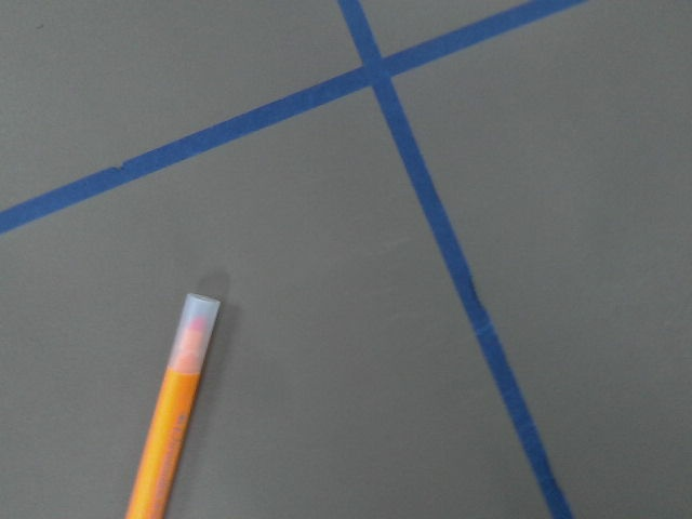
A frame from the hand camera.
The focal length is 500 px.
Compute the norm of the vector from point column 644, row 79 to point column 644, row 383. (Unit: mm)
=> 158
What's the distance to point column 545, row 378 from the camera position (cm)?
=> 25.9
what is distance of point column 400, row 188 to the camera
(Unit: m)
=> 0.255
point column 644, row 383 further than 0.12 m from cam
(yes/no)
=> Yes
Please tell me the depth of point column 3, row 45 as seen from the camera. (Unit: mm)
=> 247
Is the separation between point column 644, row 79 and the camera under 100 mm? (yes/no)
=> No
